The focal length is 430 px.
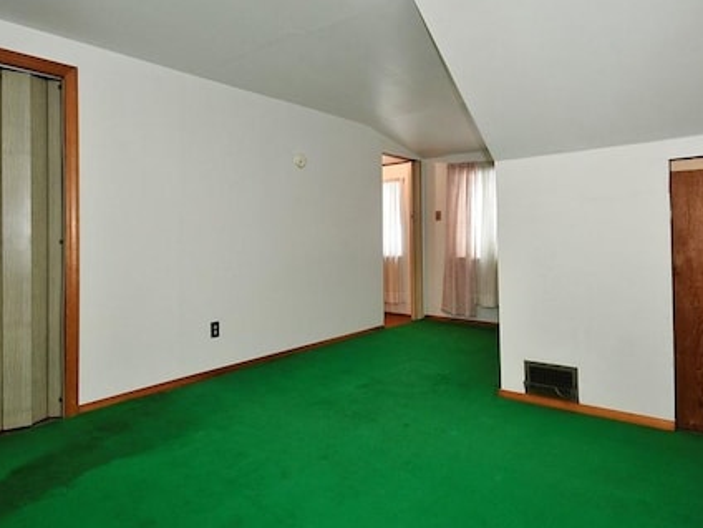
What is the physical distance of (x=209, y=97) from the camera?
3363mm

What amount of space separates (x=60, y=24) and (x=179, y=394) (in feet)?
7.94

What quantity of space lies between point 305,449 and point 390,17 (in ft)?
7.75

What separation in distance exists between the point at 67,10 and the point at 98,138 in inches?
30.0

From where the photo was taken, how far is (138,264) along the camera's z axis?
304 centimetres

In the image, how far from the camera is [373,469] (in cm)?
205

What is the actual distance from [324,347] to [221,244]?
4.81ft

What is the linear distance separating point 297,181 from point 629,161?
107 inches

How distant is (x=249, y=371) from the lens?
142 inches

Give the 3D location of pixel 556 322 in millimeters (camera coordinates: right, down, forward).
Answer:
(1298, 364, 2681)

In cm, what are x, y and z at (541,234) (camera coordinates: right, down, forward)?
(123, -19, 270)

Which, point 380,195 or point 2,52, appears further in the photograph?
point 380,195

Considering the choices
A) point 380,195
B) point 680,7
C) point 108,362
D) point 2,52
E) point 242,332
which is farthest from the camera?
point 380,195

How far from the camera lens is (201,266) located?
3.39m

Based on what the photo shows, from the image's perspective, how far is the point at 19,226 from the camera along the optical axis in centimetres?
259

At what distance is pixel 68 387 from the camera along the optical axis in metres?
2.76

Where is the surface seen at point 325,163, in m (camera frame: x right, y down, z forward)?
(-0.25, -1.03, 4.30)

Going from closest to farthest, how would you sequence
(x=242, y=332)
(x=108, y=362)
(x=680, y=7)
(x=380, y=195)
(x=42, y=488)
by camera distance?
(x=680, y=7)
(x=42, y=488)
(x=108, y=362)
(x=242, y=332)
(x=380, y=195)

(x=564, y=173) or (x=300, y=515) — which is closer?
(x=300, y=515)

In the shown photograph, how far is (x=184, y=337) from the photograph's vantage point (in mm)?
3304

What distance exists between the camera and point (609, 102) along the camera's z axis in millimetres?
2140

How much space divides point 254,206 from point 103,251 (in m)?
1.22

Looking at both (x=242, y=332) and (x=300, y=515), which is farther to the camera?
(x=242, y=332)
